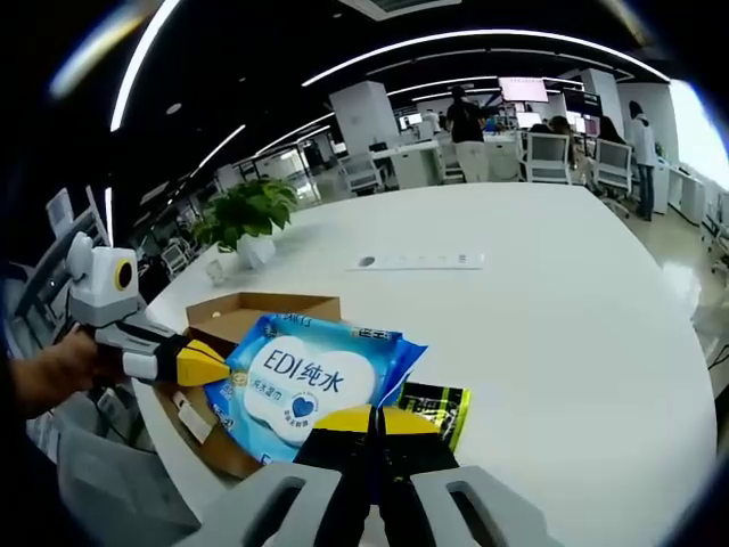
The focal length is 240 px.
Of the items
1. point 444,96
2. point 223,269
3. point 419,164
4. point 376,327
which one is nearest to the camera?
point 376,327

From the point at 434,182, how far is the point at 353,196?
133.7cm

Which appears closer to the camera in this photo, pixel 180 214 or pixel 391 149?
pixel 391 149

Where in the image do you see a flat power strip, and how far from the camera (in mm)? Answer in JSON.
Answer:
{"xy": [416, 261], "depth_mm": 487}

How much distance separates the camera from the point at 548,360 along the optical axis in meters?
0.23

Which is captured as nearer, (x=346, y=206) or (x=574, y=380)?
(x=574, y=380)

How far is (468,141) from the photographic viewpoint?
210.7 cm

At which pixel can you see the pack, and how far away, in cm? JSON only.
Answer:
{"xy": [305, 382], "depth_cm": 14.7}

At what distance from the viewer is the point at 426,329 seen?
0.33 m

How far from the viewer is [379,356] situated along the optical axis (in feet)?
0.48

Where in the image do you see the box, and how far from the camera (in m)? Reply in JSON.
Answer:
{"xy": [255, 308], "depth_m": 0.487}

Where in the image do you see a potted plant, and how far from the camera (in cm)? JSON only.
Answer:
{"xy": [246, 217], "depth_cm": 63.8}

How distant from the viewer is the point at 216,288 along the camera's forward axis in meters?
0.75

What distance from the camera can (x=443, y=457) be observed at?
0.204ft

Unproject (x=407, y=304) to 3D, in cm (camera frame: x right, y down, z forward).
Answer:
(5.2, 1.9, 38.9)

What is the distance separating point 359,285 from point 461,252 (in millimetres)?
218

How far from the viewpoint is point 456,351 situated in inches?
11.38

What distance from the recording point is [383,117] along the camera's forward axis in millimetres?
4423

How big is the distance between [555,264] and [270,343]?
455 mm

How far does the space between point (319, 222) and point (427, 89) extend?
619.8 cm

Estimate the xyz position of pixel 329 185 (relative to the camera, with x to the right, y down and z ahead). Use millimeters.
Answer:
(-966, -2313, 4751)
